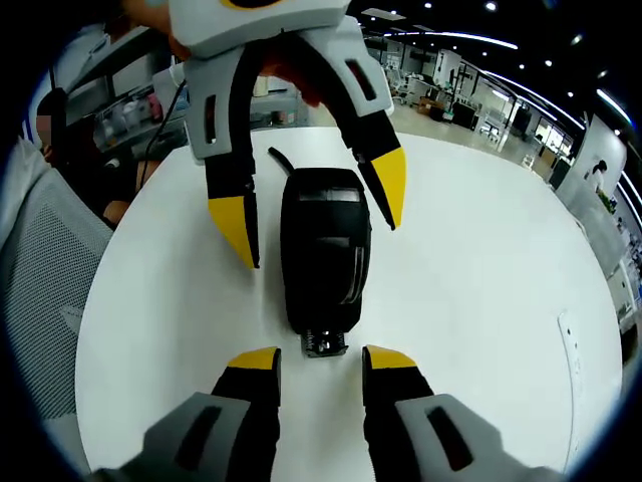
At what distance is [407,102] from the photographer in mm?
3668

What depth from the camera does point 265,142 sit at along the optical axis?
0.32 m

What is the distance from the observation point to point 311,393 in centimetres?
11.1

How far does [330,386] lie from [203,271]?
0.443ft

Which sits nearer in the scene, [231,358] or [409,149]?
[231,358]

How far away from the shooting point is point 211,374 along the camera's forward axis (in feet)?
0.36

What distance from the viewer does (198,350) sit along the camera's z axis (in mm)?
119

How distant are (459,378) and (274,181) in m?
0.27

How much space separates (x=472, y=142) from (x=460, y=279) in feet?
13.89

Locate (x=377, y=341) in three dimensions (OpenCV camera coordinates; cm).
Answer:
(3.7, 6.5, 13.5)

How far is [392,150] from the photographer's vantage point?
3.77 inches

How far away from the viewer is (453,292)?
160mm

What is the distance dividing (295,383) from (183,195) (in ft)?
0.82

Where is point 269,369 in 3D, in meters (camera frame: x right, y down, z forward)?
(-0.024, 0.052, 0.080)

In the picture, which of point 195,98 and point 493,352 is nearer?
point 195,98

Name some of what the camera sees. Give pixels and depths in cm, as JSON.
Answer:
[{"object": "tape measure", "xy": [323, 252], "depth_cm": 9.5}]

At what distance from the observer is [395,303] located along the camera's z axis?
15.4cm

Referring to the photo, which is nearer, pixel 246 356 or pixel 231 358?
pixel 246 356
